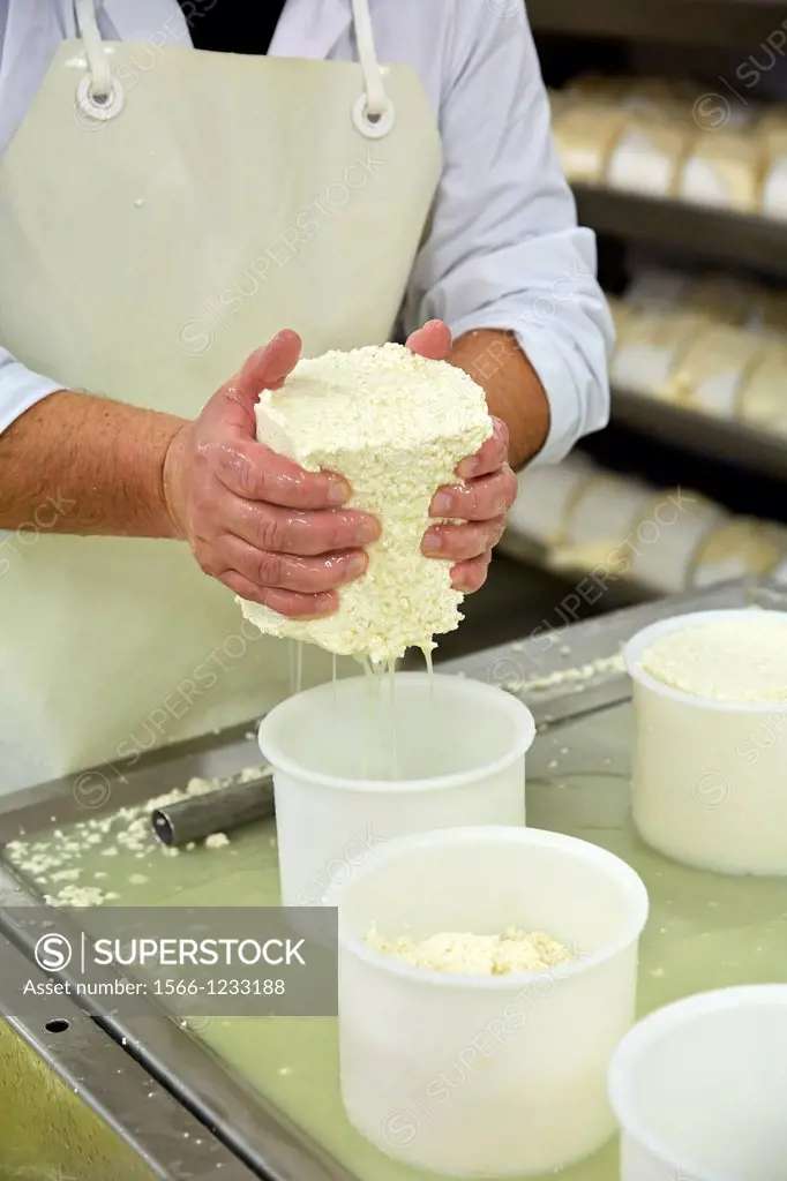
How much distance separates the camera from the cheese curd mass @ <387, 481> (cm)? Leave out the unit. 102.8
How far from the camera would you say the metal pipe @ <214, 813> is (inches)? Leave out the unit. 45.9
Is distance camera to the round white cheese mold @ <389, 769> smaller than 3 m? Yes
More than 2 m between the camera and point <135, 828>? No
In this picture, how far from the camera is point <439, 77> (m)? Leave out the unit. 1.355
